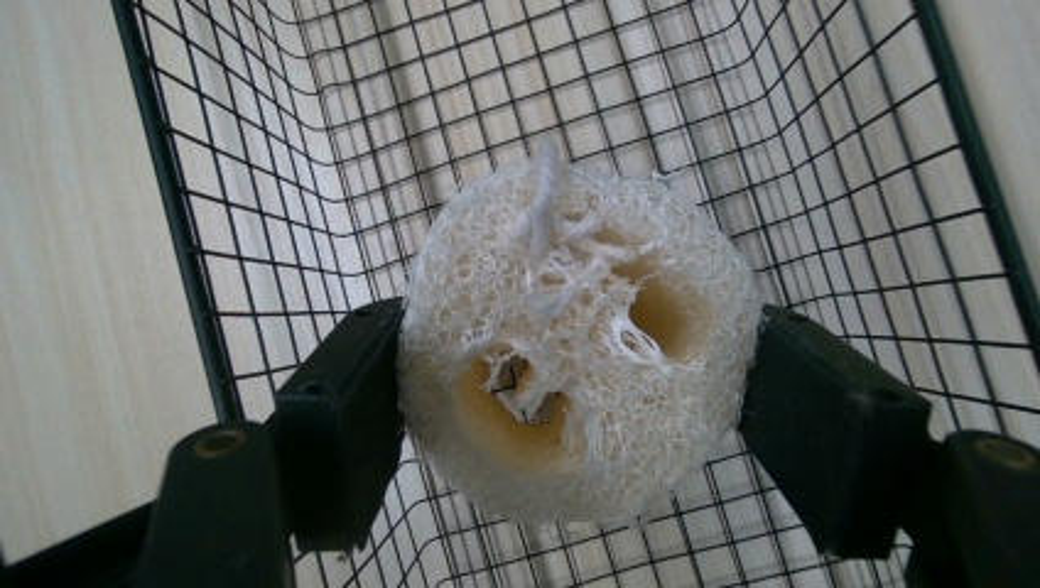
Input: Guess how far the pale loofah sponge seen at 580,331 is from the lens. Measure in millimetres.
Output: 71 millimetres
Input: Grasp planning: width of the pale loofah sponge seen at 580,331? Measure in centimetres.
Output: 4.9 centimetres
